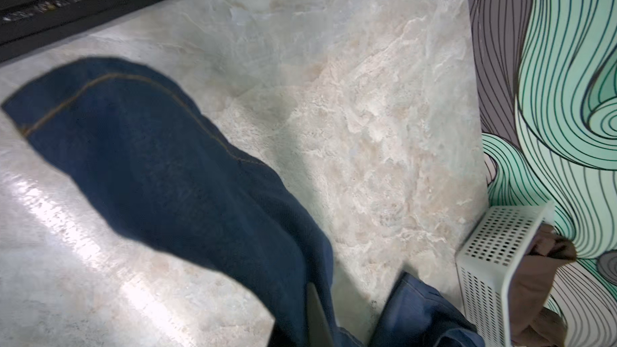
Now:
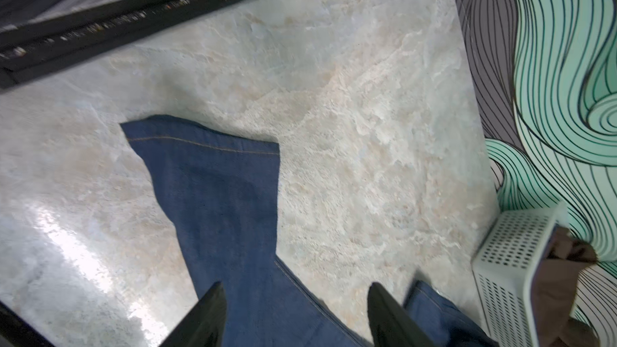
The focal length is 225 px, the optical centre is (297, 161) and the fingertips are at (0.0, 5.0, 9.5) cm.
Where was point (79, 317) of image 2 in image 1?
[43, 331]
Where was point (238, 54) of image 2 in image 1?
[215, 45]
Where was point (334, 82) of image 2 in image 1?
[325, 76]
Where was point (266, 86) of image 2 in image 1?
[247, 81]
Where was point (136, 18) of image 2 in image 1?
out of view
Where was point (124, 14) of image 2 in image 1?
out of view
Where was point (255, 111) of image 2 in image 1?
[235, 109]
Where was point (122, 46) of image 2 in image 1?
[74, 35]
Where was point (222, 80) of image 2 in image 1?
[197, 75]
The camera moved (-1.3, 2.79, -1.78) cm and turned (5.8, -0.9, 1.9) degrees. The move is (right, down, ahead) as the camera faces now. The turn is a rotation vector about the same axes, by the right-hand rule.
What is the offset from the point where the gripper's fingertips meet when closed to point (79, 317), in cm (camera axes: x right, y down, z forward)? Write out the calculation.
In image 1: (43, 331)
Lens distortion: small
Without the rotation = (43, 331) rotated by (-5.8, 0.9, -1.9) degrees = (35, 375)
Shift in y = 375 − 317 = 58 px
Pixels from centre = 375 − 161 = 214 px
Depth = (focal length × move down − pixels from centre × move ahead) / shift = (225 × 2.79 − 214 × (-1.78)) / 58 = (627.75 − (-380.92)) / 58 = 1008.67 / 58 = 17.4 cm
Right of the camera ≈ -16.9 cm
Down from the camera ≈ 11.3 cm
Offset = (right, down, depth) − fingertips = (-16.9, 11.3, 17.4) − (0.0, 5.0, 9.5) = (-16.9, 6.3, 7.9) cm
Would closing now pinch that exact spot? no
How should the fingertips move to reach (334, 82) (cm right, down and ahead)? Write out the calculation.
In image 1: (325, 76)
Lens distortion: small
Without the rotation = (325, 76) rotated by (-5.8, 0.9, -1.9) degrees = (325, 100)
Shift in y = 100 − 82 = 18 px
Pixels from centre = 100 − 161 = -61 px
Depth = (focal length × move down − pixels from centre × move ahead) / shift = (225 × 2.79 − (-61) × (-1.78)) / 18 = (627.75 − 108.58) / 18 = 519.17 / 18 = 28.8 cm
Right of the camera ≈ 4.7 cm
Down from the camera ≈ -9.4 cm
Offset = (right, down, depth) − fingertips = (4.7, -9.4, 28.8) − (0.0, 5.0, 9.5) = (4.7, -14.4, 19.3) cm
Would closing now pinch that exact spot? no
